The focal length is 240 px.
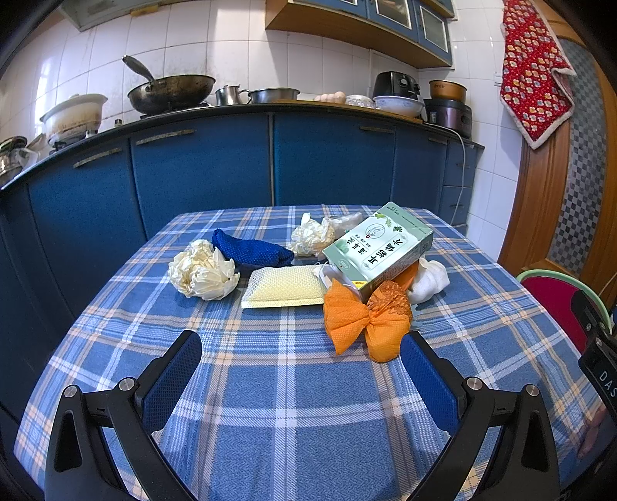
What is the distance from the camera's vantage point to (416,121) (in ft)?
2.403

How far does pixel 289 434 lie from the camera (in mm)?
114

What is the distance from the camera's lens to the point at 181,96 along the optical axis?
0.537 metres

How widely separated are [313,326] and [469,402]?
0.147 meters

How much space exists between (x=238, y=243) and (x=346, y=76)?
1.307 meters

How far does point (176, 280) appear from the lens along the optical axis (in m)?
0.197

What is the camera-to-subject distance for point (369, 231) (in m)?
0.204

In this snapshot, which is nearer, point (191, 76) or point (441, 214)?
point (191, 76)

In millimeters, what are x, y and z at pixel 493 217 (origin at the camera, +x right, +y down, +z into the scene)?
(1135, -273, 1068)

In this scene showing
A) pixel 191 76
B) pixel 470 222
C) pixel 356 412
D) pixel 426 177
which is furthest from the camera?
pixel 470 222

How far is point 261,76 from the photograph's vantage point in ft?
2.819

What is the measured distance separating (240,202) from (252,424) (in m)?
0.594

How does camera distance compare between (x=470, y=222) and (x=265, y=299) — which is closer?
(x=265, y=299)

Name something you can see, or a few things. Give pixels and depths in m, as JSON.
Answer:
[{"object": "blue plaid table", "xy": [277, 385], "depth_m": 0.144}, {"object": "crumpled white paper ball", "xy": [202, 269], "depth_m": 0.200}, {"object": "orange tied wrapper", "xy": [366, 319], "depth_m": 0.166}, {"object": "blue cloth", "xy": [251, 250], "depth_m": 0.233}, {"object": "green box", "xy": [380, 246], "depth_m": 0.190}]

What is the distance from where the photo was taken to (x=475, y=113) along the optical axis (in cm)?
92.4

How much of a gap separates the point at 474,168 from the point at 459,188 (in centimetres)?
21.4

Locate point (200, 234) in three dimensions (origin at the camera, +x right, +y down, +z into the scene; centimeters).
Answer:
(-17.2, -4.8, 37.0)

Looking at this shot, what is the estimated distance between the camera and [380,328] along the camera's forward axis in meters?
0.159
